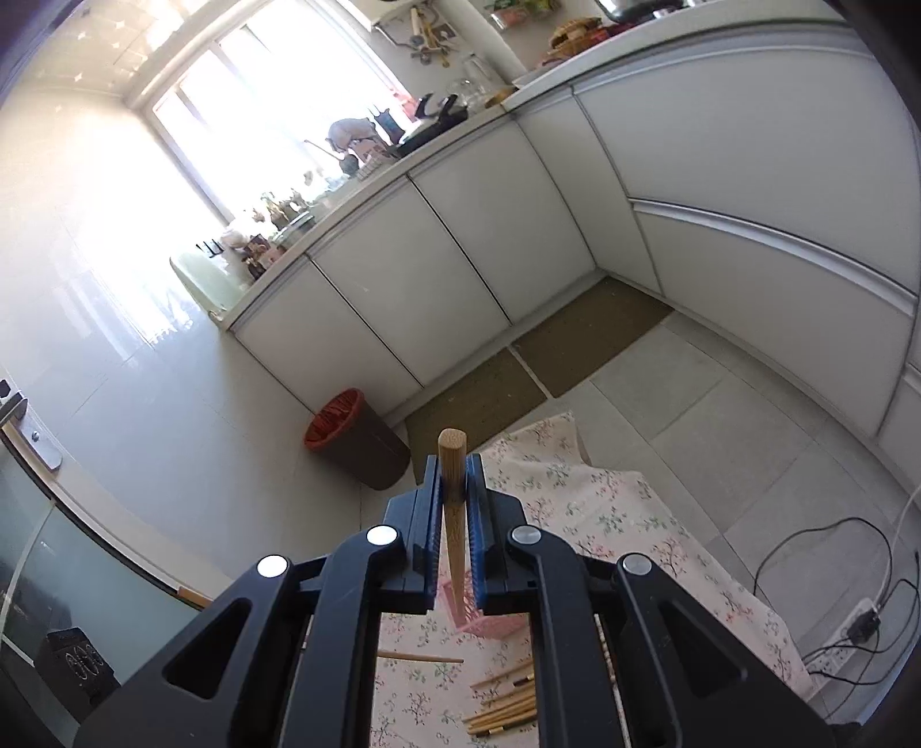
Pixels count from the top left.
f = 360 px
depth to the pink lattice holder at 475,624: 33 centimetres.
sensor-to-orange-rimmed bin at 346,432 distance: 103 centimetres.
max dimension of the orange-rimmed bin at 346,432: 37 centimetres.
